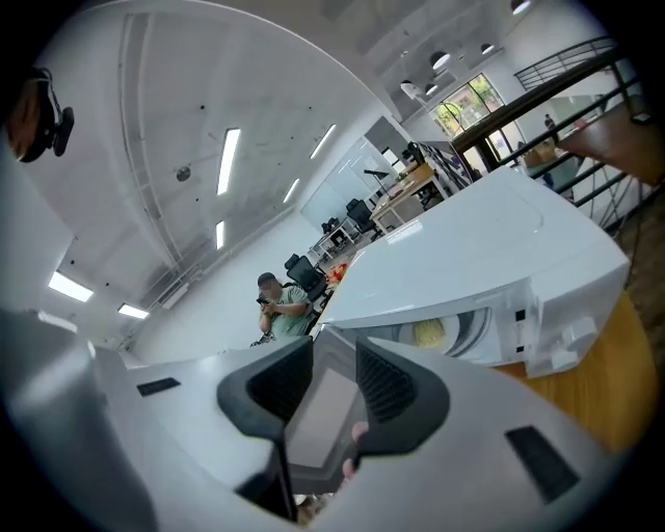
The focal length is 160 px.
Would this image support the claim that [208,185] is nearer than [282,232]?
Yes

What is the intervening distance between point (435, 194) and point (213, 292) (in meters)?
5.990

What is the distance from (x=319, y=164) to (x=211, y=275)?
16.614ft

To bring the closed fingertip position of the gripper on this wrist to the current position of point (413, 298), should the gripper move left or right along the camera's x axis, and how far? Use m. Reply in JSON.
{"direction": "right", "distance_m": 0.107}

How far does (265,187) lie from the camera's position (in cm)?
445.6

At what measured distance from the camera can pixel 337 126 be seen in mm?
3789

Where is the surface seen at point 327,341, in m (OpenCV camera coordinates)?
(-0.012, 0.163, 0.306)

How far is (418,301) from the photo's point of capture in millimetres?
173

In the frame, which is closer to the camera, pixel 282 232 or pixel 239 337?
pixel 239 337

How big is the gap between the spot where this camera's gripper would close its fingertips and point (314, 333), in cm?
23.0

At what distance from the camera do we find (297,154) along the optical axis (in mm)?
4129

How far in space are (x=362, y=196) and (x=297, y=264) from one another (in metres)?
3.518

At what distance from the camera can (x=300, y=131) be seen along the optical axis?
10.836 ft

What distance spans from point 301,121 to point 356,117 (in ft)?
5.826

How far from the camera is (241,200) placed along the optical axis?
401.2 centimetres

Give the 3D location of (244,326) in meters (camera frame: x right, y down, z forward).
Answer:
(-2.552, 1.825, 3.964)

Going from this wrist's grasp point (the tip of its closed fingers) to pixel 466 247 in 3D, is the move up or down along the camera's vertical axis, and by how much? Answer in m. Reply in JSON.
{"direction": "up", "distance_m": 0.073}

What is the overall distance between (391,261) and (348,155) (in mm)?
5350

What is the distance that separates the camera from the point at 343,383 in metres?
0.295

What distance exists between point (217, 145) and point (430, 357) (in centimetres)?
363.8

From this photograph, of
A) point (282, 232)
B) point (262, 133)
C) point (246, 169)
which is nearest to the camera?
point (262, 133)

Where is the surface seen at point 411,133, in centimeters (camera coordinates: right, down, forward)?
(225.0, -373.6, 346.5)

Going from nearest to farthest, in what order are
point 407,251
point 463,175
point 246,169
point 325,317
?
point 407,251 → point 325,317 → point 463,175 → point 246,169

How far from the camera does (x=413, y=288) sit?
196 millimetres

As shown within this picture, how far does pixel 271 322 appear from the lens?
135.5 centimetres

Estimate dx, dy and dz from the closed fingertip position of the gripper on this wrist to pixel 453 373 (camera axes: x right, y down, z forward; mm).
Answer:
(61, -3, -55)

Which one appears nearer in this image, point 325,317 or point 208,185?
point 325,317
